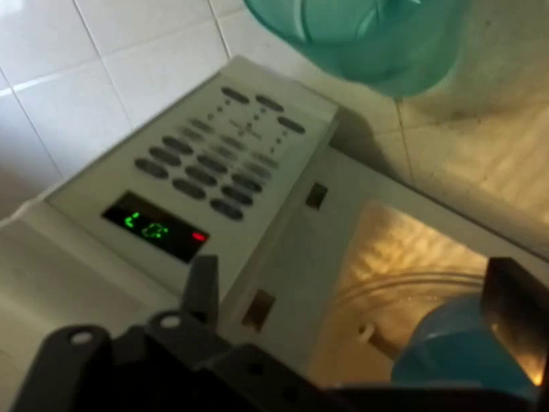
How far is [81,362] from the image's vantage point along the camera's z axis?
0.097m

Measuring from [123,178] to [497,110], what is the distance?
24.4cm

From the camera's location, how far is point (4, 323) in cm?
14.9

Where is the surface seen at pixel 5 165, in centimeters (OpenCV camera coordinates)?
(-27.3, -4.1, 49.3)

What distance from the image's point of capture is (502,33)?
0.302 m

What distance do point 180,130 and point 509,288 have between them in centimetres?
16.3

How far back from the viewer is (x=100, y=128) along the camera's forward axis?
429 millimetres

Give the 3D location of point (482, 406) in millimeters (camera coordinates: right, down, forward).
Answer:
(38, 37, 91)

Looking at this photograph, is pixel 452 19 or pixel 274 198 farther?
pixel 452 19

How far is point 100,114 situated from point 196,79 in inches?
4.02

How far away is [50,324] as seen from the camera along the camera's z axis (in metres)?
0.147

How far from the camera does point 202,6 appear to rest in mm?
347

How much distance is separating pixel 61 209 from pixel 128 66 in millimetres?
243

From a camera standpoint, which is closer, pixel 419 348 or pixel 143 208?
pixel 143 208

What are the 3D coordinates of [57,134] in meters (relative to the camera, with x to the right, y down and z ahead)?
(-0.200, -0.065, 0.450)

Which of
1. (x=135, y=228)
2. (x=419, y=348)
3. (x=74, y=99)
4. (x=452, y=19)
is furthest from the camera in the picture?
(x=74, y=99)

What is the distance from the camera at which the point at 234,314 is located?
0.207m

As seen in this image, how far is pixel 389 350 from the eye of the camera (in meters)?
0.402

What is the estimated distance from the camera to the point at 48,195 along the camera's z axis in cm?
17.9

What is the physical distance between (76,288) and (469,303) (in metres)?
0.267

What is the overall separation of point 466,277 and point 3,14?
0.411 m

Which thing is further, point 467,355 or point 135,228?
point 467,355

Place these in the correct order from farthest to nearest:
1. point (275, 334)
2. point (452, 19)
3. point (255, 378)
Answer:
point (452, 19), point (275, 334), point (255, 378)
